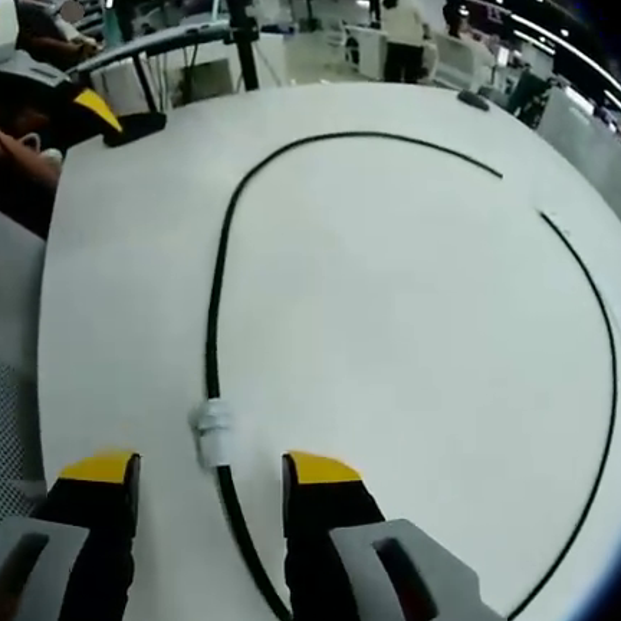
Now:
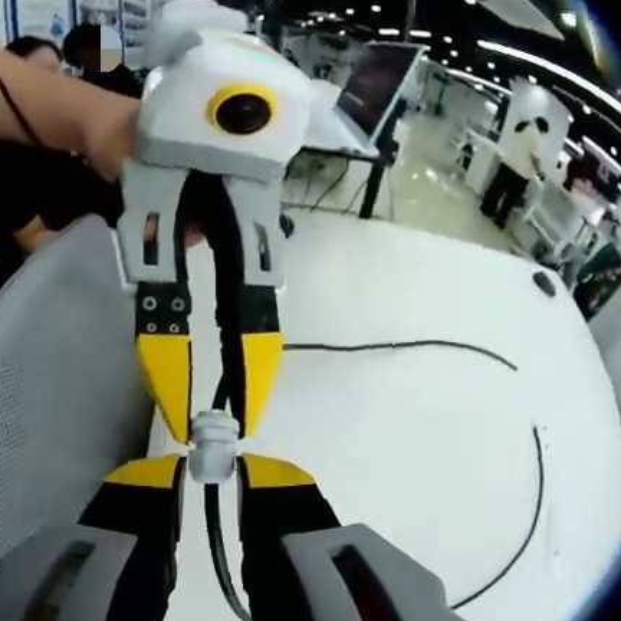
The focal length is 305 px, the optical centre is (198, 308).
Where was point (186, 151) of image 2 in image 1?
moved
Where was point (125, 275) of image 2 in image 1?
moved
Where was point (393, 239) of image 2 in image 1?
[286, 95]
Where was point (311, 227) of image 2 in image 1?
[189, 114]
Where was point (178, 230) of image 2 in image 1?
moved
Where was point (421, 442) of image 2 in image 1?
[433, 249]
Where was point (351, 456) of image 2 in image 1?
[346, 298]
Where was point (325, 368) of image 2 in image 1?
[252, 214]
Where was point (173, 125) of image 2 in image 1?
moved
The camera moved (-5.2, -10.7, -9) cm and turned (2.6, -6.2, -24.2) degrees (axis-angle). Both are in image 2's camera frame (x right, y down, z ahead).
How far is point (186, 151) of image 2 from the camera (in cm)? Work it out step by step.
In image 1: it moved, so can't triangulate
Estimated depth ≈ 12.0 cm
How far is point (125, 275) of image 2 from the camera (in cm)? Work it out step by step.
In image 1: it moved, so can't triangulate
Estimated depth ≈ 12.2 cm
